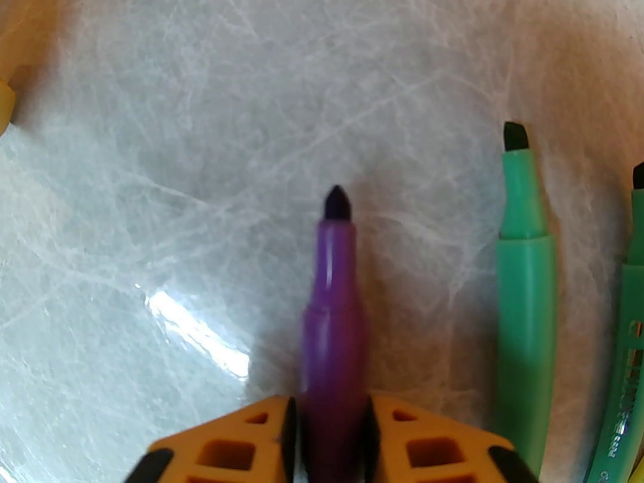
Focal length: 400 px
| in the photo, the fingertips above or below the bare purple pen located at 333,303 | Below. |
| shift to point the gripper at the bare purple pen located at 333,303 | Right: 1 mm, up: 30 mm. |
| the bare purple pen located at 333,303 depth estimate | 80 mm. |
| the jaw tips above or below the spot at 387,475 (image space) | Above. |
